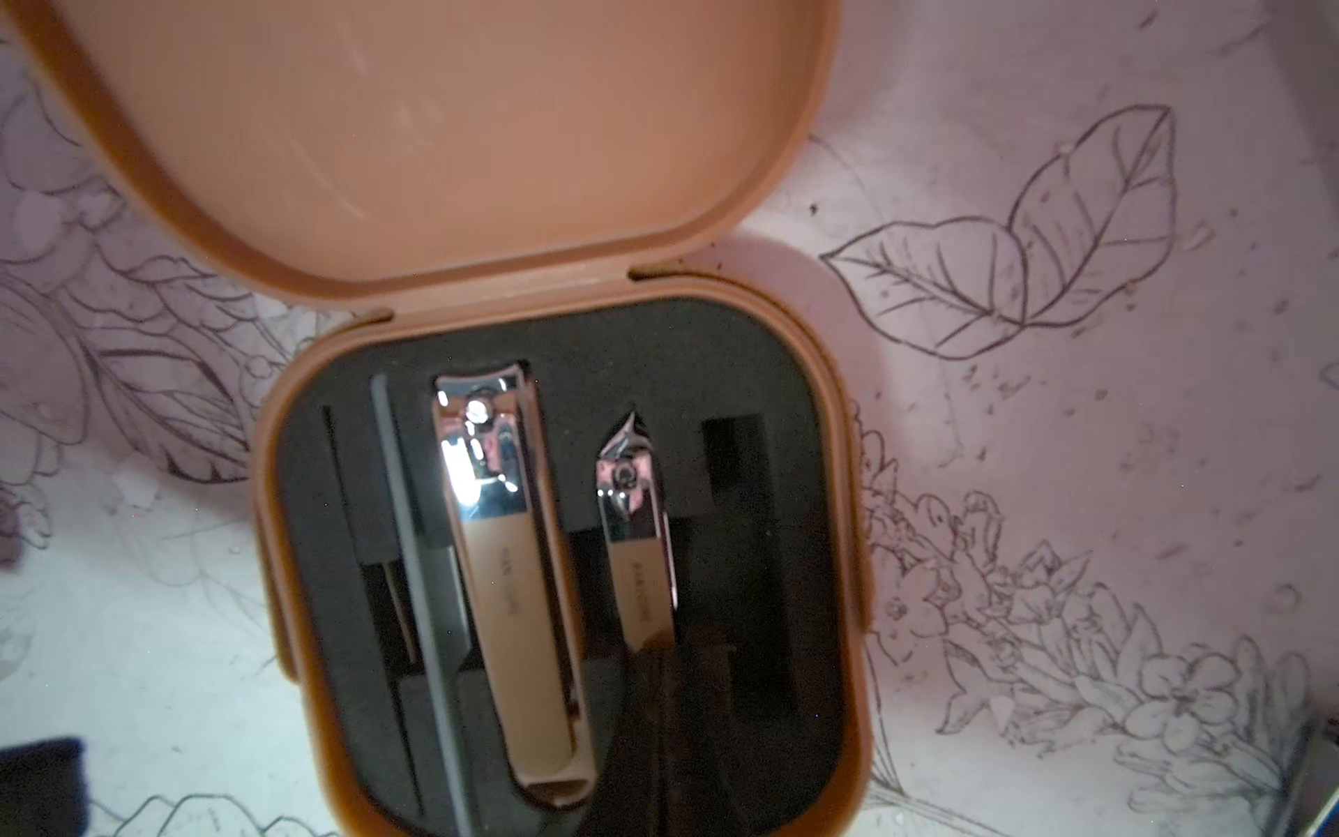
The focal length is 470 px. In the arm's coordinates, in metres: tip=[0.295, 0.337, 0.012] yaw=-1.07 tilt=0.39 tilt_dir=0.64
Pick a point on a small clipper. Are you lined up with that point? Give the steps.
Small clipper: pixel (633, 551)
Where the gripper would land: (664, 650)
Error right in the picture: about -0.005 m
Error up in the picture: about 0.027 m
Picture right, in the arm's axes = (cos(yaw), sin(yaw)) = (cos(-1.07), sin(-1.07)) = (0.480, -0.877)
Picture up, in the arm's axes = (-sin(yaw), cos(yaw)) = (0.877, 0.480)
Move = error right * picture right + error up * picture up = -0.005 * (0.480, -0.877) + 0.027 * (0.877, 0.480) = (0.021, 0.017) m
Goal = tip + move = (0.295, 0.337) + (0.021, 0.017) = (0.316, 0.354) m
Distance to move = sqrt(0.021^2 + 0.017^2) = 0.027 m
Lined up (within 0.02 m)? 0.027 >= 0.02, so no
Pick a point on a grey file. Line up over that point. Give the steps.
Grey file: pixel (420, 579)
Where the gripper would land: (664, 650)
Error right in the picture: about -0.044 m
Error up in the picture: about 0.021 m
Picture right, in the arm's axes = (cos(yaw), sin(yaw)) = (cos(-1.07), sin(-1.07)) = (0.480, -0.877)
Picture up, in the arm's axes = (-sin(yaw), cos(yaw)) = (0.877, 0.480)
Move = error right * picture right + error up * picture up = -0.044 * (0.480, -0.877) + 0.021 * (0.877, 0.480) = (-0.003, 0.049) m
Goal = tip + move = (0.295, 0.337) + (-0.003, 0.049) = (0.292, 0.386) m
Distance to move = sqrt((-0.003)^2 + 0.049^2) = 0.049 m
Lined up to begin with (within 0.02 m)? 0.049 >= 0.02, so no
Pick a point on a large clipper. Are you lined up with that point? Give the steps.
Large clipper: pixel (507, 579)
Where the gripper would land: (664, 650)
Error right in the picture: about -0.028 m
Error up in the picture: about 0.022 m
Picture right, in the arm's axes = (cos(yaw), sin(yaw)) = (cos(-1.07), sin(-1.07)) = (0.480, -0.877)
Picture up, in the arm's axes = (-sin(yaw), cos(yaw)) = (0.877, 0.480)
Move = error right * picture right + error up * picture up = -0.028 * (0.480, -0.877) + 0.022 * (0.877, 0.480) = (0.006, 0.035) m
Goal = tip + move = (0.295, 0.337) + (0.006, 0.035) = (0.301, 0.372) m
Distance to move = sqrt(0.006^2 + 0.035^2) = 0.036 m
Lined up (within 0.02 m)? 0.036 >= 0.02, so no
